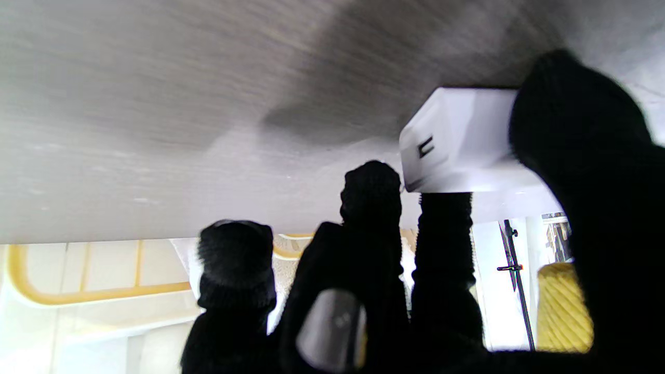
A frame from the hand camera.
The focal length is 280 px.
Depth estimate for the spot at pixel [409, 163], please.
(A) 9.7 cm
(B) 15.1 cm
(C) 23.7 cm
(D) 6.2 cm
A
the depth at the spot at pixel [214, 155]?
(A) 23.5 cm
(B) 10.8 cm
B
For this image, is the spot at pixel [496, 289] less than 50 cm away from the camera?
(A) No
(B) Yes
A
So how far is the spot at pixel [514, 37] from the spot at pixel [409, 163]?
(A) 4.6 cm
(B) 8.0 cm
A
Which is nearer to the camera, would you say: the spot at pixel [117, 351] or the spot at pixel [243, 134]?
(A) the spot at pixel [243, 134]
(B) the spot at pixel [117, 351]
A
